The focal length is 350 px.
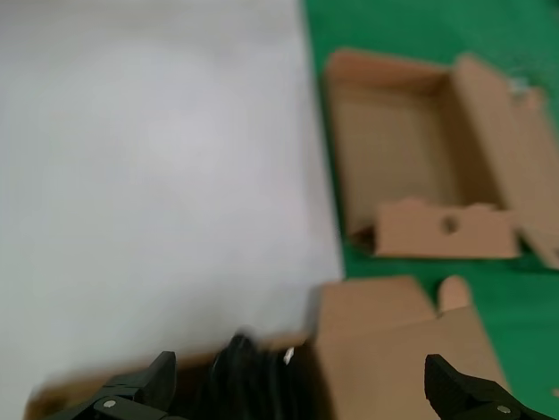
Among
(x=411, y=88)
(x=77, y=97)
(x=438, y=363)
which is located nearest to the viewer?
(x=438, y=363)

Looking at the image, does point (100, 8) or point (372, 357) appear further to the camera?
point (100, 8)

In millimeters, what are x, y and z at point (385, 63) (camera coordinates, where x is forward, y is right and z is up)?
(460, 139, 192)

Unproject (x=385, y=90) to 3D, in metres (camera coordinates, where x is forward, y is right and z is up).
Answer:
(0.500, 0.151, 0.171)

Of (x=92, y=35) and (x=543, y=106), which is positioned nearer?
(x=92, y=35)

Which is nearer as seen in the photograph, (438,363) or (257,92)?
(438,363)

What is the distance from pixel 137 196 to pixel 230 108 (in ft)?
0.50

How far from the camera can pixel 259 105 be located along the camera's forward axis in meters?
0.42

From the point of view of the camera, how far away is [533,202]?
0.44 metres

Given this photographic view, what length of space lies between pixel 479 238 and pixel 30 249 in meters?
0.42

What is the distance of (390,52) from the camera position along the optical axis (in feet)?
1.78

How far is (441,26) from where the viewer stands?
61.4 cm

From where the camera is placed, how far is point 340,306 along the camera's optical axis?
0.32 metres

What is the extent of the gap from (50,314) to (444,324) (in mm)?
366

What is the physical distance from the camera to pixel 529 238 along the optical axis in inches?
15.03

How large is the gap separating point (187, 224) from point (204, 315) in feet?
0.28

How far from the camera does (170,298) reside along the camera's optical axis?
296 millimetres

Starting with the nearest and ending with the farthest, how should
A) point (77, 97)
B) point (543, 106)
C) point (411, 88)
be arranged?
point (77, 97), point (411, 88), point (543, 106)

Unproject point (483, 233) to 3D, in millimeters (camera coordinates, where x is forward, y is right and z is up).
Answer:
(363, 214, -25)

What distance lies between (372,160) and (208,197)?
0.21 meters

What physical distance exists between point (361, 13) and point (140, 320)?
553mm

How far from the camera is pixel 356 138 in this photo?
446 mm

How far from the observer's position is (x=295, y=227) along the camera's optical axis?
363 mm
